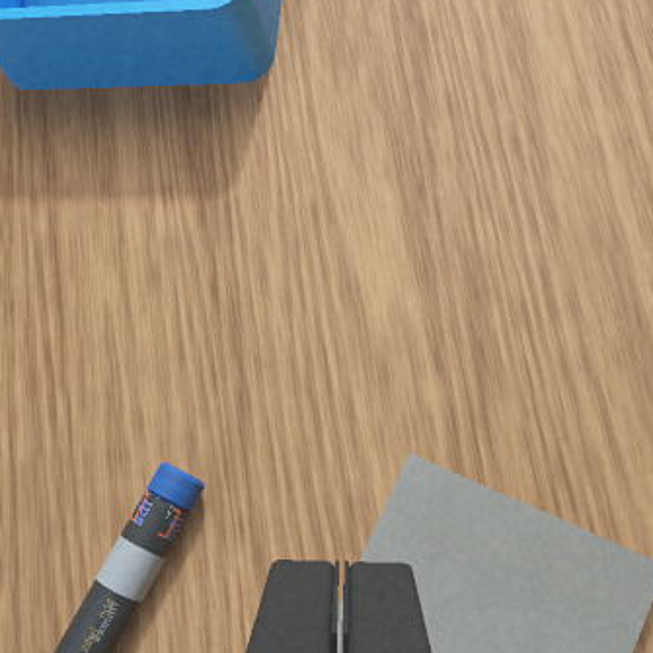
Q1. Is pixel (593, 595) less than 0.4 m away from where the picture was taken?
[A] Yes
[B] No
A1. [A] Yes

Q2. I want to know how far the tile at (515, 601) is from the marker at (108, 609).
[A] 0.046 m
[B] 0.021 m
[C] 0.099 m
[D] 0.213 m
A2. [C] 0.099 m

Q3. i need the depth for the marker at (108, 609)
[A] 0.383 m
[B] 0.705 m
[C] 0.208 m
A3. [C] 0.208 m

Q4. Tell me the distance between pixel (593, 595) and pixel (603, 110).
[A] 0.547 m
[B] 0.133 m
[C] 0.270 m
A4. [B] 0.133 m

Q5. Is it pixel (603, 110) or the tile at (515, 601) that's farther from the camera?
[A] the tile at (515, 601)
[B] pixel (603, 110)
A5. [B] pixel (603, 110)

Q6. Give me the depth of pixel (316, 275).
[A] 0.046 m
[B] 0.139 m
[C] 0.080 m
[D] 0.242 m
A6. [D] 0.242 m

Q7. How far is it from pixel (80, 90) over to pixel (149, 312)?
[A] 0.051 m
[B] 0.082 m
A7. [B] 0.082 m

